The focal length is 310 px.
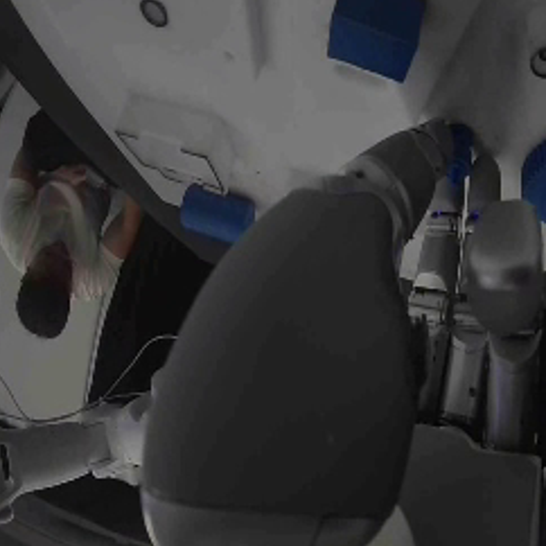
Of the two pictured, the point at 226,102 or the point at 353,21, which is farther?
the point at 226,102

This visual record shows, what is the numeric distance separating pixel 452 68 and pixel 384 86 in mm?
24

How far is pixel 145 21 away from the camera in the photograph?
105 mm

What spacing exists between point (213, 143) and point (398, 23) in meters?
0.122

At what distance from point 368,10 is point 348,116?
5.4 cm

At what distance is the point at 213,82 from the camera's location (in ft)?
0.454

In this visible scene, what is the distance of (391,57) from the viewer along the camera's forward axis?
6.1 cm

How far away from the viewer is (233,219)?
25.1cm

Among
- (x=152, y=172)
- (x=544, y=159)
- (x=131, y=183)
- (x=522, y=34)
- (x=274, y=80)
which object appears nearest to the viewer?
(x=522, y=34)

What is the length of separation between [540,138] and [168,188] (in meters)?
0.315

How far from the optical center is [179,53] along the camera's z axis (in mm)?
115

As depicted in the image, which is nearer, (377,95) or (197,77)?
(377,95)

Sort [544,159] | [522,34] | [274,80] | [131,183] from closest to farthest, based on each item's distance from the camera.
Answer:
1. [522,34]
2. [544,159]
3. [274,80]
4. [131,183]

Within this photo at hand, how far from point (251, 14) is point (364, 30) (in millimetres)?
48

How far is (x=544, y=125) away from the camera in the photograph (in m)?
0.076

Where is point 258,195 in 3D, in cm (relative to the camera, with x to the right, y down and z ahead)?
(-1.3, -4.8, 24.3)

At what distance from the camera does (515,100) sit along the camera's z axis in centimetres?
7.6

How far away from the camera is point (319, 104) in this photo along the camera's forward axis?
113mm

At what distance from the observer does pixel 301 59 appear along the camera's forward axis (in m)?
0.095

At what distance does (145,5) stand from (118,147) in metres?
0.191

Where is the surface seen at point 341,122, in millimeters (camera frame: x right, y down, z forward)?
(26, -49, 118)

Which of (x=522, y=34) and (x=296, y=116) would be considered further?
(x=296, y=116)

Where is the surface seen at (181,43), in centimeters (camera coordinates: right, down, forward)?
(-4.1, -7.0, 11.0)
